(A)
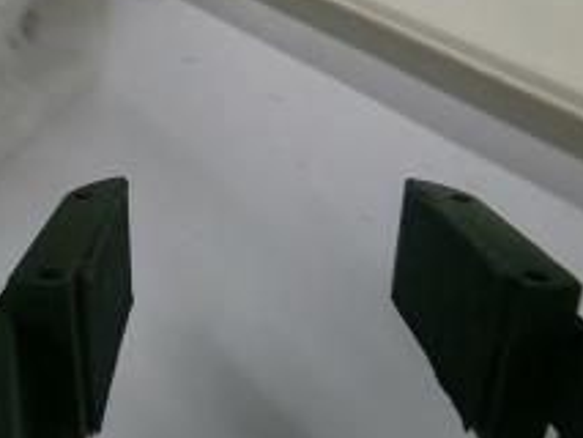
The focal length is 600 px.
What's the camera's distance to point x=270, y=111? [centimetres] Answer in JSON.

{"estimate_cm": 19}

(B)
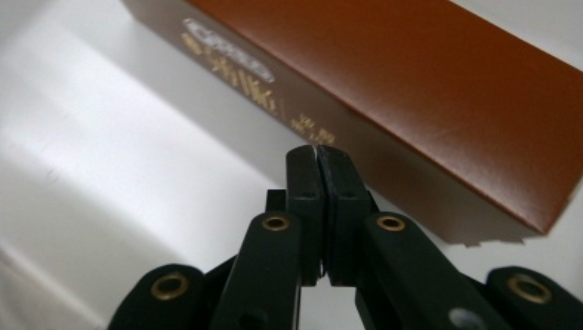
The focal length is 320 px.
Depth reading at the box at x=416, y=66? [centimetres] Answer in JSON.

{"estimate_cm": 9}

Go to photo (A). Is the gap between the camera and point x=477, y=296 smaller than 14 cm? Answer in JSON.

{"estimate": true}

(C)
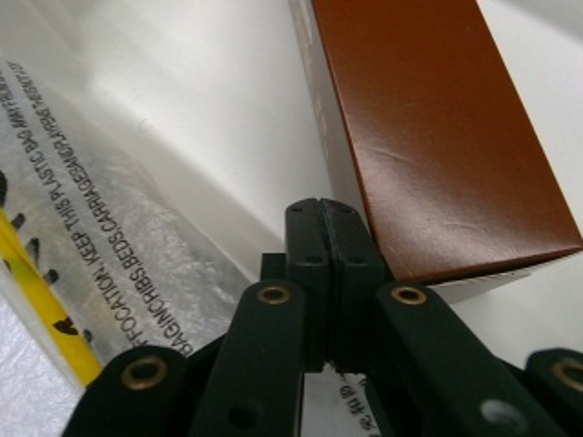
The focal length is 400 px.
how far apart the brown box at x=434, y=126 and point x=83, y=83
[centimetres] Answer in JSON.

{"estimate_cm": 15}

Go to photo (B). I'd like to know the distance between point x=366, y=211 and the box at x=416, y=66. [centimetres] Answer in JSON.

{"estimate_cm": 5}

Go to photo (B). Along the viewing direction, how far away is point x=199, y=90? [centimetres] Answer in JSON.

{"estimate_cm": 15}

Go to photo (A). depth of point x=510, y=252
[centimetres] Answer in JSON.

{"estimate_cm": 8}

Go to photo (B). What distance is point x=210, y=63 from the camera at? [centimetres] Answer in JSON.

{"estimate_cm": 14}

